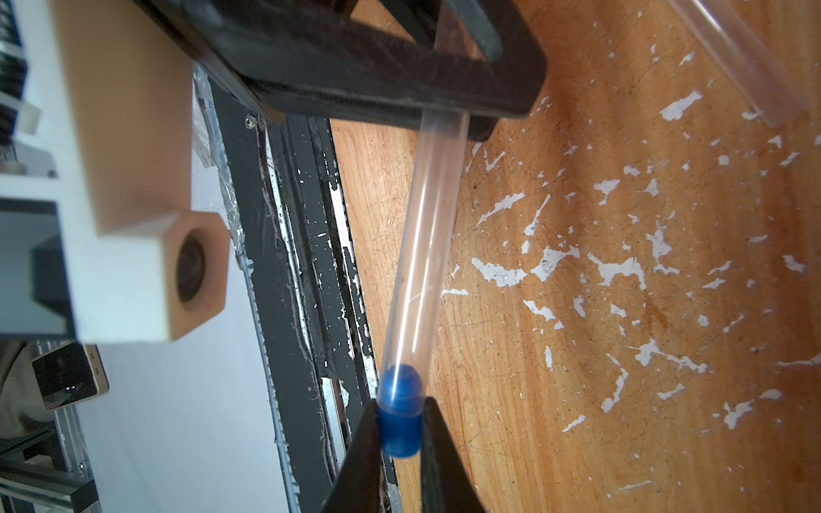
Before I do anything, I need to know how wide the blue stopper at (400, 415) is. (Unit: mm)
About 13 mm.
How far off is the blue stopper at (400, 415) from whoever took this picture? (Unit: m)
0.083 m from the camera.
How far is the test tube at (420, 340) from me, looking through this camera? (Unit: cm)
8.8 cm.
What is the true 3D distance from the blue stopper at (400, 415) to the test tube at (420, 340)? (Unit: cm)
Around 2.0 cm, point to point.
